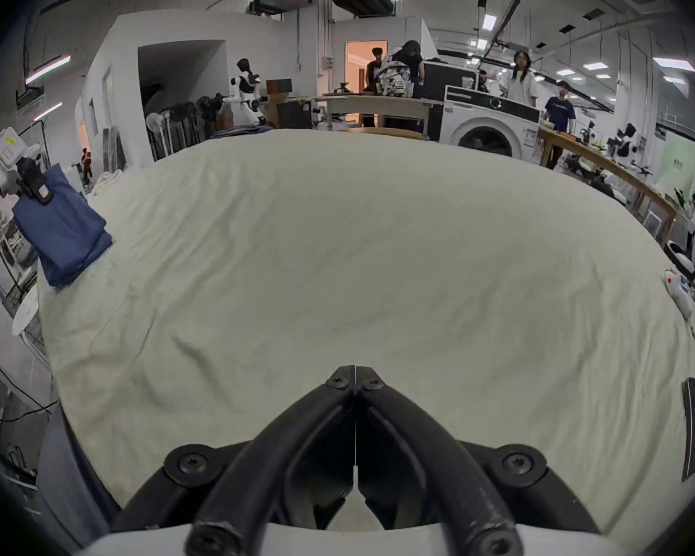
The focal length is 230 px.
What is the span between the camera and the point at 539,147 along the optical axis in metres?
0.964

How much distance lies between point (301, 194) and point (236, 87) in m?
3.901

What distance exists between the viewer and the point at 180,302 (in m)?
0.204

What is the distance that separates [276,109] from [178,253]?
4.028 m

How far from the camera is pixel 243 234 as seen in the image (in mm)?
287

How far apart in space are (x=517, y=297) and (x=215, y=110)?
510.5 centimetres

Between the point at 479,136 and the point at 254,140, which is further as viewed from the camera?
the point at 479,136

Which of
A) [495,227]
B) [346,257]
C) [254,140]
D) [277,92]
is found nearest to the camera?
[346,257]

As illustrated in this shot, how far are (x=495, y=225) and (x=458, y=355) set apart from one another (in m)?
0.239

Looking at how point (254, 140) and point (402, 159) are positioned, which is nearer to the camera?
point (402, 159)

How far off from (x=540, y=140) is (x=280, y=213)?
160.3 centimetres

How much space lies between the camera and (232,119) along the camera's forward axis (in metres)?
3.759

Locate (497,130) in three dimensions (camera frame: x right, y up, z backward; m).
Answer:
(0.869, 0.844, -0.994)

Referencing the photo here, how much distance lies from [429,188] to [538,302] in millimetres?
281

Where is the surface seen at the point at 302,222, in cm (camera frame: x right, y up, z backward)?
(-6.1, 7.5, -30.5)

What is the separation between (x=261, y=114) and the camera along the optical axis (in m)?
3.057

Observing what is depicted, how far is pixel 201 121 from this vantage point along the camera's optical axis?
343.2 cm

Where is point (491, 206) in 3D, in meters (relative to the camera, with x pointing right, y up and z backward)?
(0.253, 0.124, -0.349)

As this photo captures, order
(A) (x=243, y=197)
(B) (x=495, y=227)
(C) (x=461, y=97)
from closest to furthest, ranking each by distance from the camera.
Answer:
1. (B) (x=495, y=227)
2. (A) (x=243, y=197)
3. (C) (x=461, y=97)

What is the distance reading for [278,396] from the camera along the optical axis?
149mm

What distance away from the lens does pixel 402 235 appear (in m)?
0.281

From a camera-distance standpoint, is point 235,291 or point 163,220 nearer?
point 235,291

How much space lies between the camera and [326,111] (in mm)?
1544
